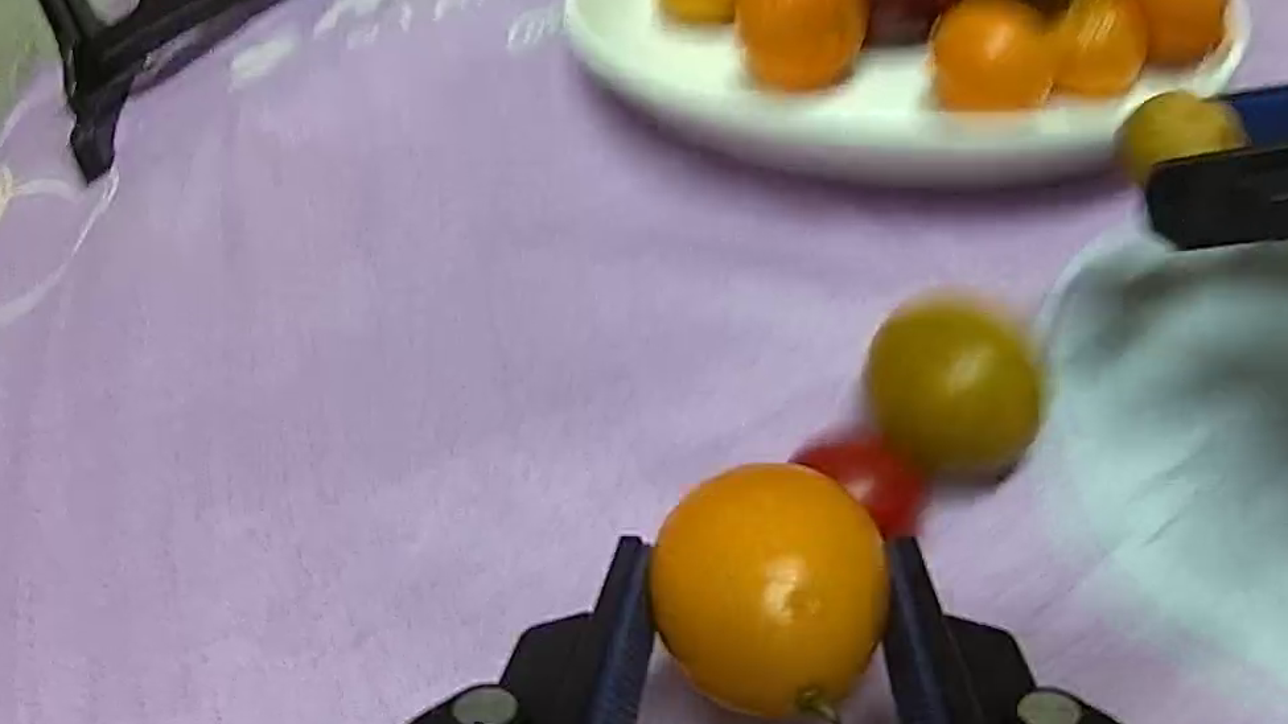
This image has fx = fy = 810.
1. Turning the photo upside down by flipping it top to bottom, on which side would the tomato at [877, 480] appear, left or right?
right
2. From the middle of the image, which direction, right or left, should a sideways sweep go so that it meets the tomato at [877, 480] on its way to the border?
right
